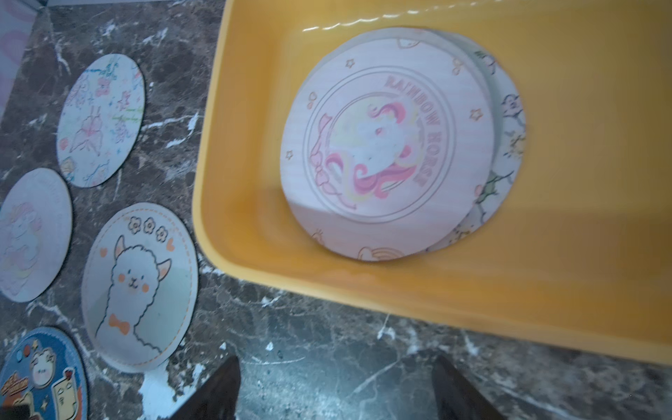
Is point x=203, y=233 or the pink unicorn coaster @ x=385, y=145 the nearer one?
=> point x=203, y=233
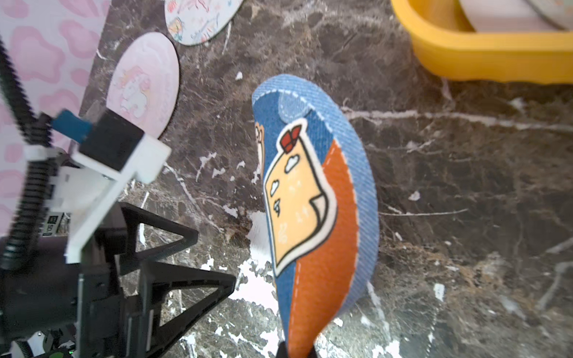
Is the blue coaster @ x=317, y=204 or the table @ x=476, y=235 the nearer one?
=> blue coaster
